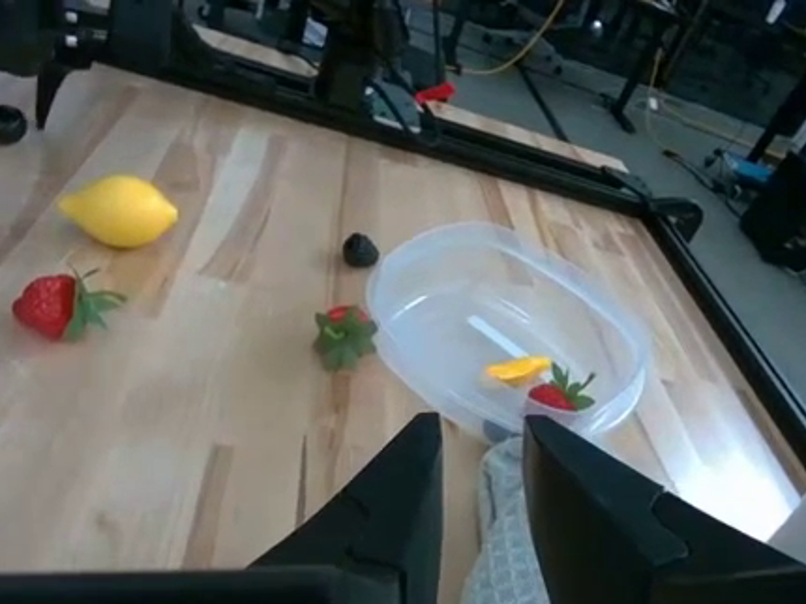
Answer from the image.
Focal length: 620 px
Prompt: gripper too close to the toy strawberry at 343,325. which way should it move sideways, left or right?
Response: right

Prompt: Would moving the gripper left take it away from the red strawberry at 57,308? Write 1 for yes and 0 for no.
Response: 0

